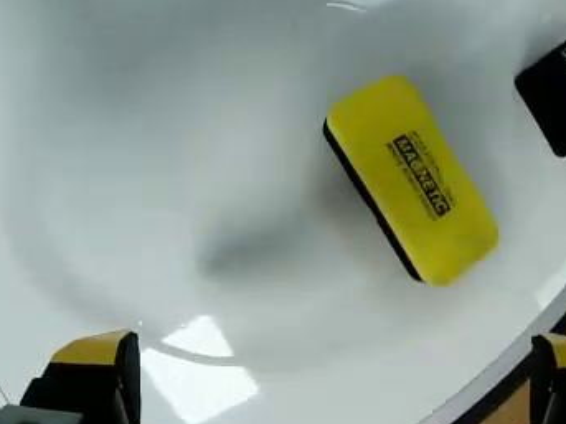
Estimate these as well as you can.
1. Let me know whether the yellow eraser exceeds 0.02 meters in width.
yes
2. Measure the yellow eraser for me, longest side. In m, please. No need to be exact.
approx. 0.11 meters
3. camera to the yellow eraser distance pls
In m, please. No need to be exact.
approx. 0.17 meters
